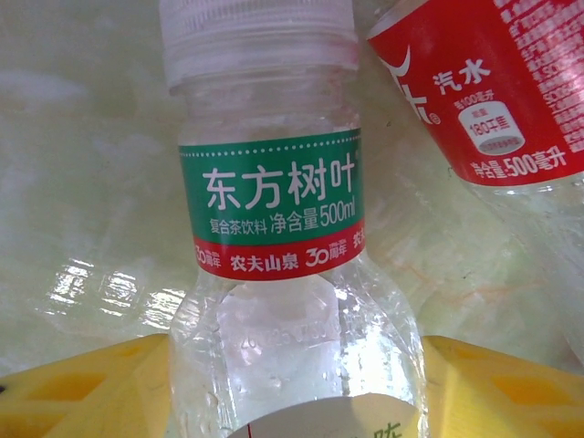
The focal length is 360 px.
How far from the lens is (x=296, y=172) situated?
0.214ft

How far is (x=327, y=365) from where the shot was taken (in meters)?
0.07

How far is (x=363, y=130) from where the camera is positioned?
0.12 metres

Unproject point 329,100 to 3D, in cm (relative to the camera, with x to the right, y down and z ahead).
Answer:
(0.7, -2.3, 6.9)

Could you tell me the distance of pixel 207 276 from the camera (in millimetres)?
75

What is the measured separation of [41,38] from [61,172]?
0.04 meters

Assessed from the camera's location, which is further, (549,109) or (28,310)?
(28,310)

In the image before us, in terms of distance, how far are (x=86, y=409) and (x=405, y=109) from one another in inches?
4.46

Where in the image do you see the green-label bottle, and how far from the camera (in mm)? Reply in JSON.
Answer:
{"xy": [274, 210], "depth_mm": 66}

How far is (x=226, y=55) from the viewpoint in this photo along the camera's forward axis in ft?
0.21

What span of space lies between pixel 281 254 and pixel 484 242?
10.0 cm

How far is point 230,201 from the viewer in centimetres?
6.6

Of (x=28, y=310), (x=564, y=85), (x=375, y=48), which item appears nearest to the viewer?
(x=564, y=85)

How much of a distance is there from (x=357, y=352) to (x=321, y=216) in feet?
0.09

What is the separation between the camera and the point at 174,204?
0.368ft

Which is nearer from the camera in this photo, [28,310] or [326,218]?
[326,218]

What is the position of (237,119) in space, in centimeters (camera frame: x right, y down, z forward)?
(-1.0, -1.8, 6.4)

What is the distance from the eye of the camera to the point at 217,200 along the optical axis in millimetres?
67
